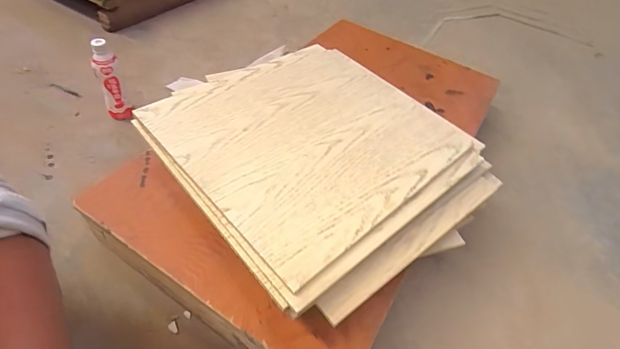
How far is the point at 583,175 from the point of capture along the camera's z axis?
0.959 metres

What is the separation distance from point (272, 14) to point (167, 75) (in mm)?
512

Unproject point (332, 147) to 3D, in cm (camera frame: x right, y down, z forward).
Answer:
(4.1, -4.8, 65.1)

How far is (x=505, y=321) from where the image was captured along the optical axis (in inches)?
26.67

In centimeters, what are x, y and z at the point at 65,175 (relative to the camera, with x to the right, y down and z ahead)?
(-55.0, 0.2, 81.2)

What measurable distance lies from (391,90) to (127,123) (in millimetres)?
656

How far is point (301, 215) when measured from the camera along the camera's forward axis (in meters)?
0.548

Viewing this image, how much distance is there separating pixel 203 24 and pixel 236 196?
37.43 inches

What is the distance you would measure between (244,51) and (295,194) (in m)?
0.813

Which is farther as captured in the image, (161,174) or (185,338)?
(161,174)

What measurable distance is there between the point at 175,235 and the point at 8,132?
0.579m

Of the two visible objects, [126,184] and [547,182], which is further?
[547,182]

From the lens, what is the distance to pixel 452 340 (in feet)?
2.147

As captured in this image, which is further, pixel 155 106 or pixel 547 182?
pixel 547 182

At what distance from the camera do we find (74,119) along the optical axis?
92.4cm

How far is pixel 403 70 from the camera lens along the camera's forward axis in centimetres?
103.8

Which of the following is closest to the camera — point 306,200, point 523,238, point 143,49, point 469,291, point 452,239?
point 306,200

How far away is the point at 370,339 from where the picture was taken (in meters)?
0.527

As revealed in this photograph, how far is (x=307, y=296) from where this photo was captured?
0.469 meters

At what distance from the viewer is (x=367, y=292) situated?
0.518 m

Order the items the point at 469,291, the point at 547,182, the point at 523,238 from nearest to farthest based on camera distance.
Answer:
the point at 469,291, the point at 523,238, the point at 547,182

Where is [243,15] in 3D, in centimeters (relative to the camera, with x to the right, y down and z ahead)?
(-24.8, -59.1, 134.8)

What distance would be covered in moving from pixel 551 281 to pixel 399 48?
29.18 inches
